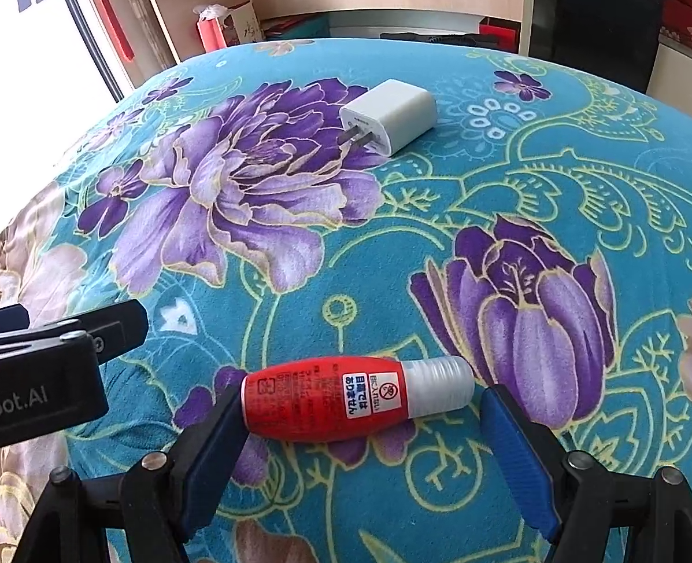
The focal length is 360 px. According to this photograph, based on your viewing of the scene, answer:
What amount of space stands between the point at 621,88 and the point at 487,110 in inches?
5.96

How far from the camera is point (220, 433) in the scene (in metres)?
0.086

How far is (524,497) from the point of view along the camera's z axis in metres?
0.068

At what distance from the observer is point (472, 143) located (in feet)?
0.606

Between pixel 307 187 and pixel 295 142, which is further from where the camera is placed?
pixel 295 142

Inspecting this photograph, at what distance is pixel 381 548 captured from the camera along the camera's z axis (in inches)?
3.50

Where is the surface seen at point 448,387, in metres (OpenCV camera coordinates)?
(0.032, 0.033, 0.104)

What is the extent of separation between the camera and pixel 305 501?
10.1cm

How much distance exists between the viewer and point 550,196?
15.6 centimetres

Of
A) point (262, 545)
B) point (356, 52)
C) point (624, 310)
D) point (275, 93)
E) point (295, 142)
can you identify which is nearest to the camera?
point (262, 545)

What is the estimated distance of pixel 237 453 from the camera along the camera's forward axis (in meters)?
0.095

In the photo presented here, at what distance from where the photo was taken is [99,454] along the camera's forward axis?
0.379 feet

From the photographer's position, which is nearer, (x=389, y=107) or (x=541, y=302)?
(x=541, y=302)

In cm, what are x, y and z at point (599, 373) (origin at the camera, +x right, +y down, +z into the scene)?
(9.7, 3.5, 10.7)

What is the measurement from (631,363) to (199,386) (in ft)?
0.575

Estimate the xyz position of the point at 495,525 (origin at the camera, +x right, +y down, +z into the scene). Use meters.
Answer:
(0.047, 0.078, 0.086)

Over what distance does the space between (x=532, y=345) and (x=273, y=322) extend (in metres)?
0.103

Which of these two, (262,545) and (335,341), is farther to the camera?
(335,341)

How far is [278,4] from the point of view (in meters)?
1.176

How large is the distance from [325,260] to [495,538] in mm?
128

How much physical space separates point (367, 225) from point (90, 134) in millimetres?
379

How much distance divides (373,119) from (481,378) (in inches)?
5.56

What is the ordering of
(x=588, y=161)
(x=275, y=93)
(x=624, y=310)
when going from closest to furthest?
(x=624, y=310) < (x=588, y=161) < (x=275, y=93)
